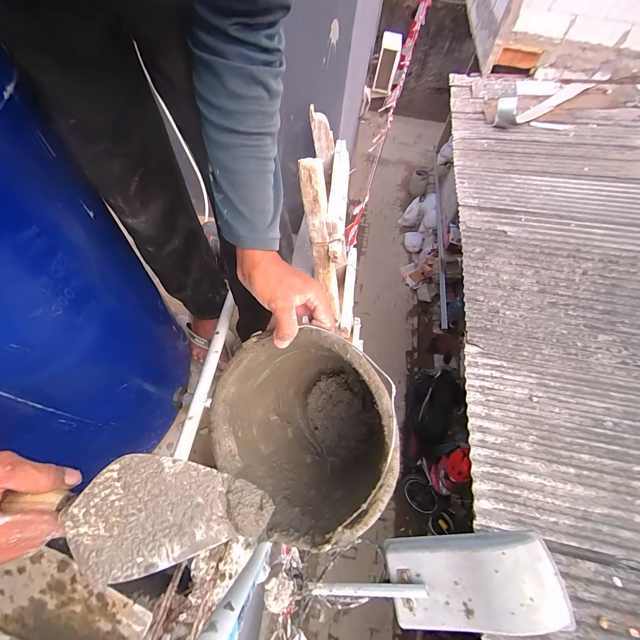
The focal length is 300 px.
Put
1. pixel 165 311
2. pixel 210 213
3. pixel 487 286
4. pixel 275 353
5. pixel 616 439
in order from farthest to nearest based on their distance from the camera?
pixel 487 286 → pixel 616 439 → pixel 210 213 → pixel 165 311 → pixel 275 353

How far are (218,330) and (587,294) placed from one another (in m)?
2.27

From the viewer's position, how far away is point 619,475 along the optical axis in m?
1.36

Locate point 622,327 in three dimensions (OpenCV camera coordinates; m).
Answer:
(1.757, 0.046, 1.760)

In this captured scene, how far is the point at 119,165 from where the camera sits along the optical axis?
46.3cm

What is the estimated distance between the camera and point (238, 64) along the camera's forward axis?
10.94 inches

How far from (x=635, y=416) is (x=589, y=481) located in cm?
45.9

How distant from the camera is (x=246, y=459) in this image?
42.5cm

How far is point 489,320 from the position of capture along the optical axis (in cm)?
190.3

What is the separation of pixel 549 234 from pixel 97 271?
2.69 metres

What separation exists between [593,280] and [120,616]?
104.87 inches

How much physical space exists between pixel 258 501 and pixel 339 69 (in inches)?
39.09

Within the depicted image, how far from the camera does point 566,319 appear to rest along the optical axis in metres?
1.76

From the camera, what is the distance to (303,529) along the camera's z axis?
13.80 inches

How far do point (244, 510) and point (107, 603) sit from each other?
39.7 centimetres

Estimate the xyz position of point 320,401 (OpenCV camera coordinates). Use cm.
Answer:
(-0.1, 13.4, 47.9)

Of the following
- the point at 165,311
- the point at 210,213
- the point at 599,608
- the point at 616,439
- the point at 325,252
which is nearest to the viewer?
the point at 165,311

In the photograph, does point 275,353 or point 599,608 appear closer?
point 275,353

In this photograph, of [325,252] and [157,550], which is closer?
[157,550]

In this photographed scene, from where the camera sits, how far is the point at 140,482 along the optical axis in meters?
0.26

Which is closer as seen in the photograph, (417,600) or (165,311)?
(417,600)

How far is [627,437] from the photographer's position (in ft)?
4.74

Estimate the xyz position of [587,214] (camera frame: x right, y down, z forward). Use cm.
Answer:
(159.8, -62.6, 180.8)
